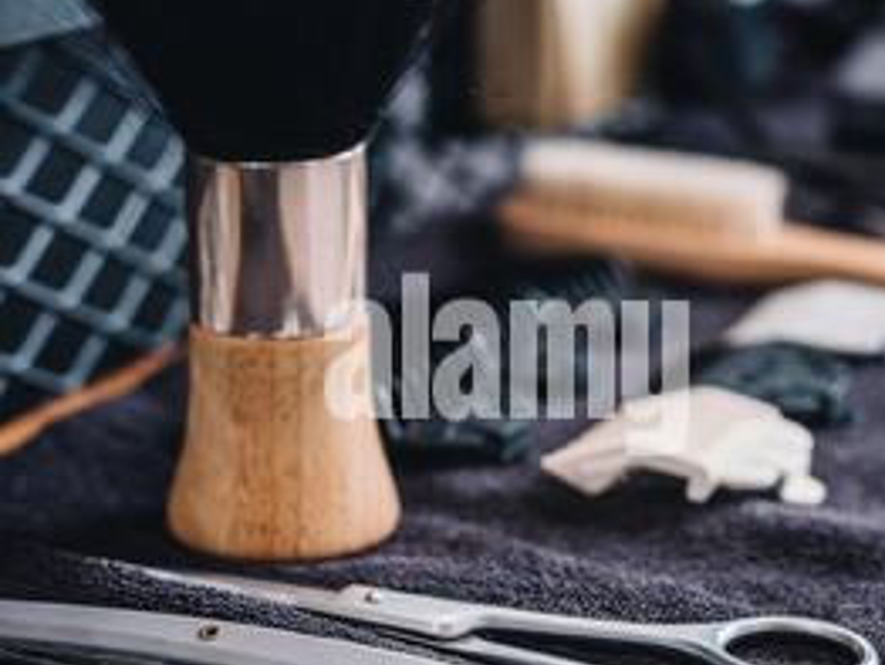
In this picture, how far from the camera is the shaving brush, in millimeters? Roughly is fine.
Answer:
617mm
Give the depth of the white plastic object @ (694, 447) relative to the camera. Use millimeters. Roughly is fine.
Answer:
689mm
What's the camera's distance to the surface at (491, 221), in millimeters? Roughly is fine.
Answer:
877mm
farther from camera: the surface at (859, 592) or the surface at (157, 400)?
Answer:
The surface at (157, 400)
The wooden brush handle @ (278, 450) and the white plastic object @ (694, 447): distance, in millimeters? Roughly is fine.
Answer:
95mm
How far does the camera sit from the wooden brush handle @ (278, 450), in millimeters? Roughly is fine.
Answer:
643mm
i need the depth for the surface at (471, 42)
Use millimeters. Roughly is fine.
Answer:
933mm
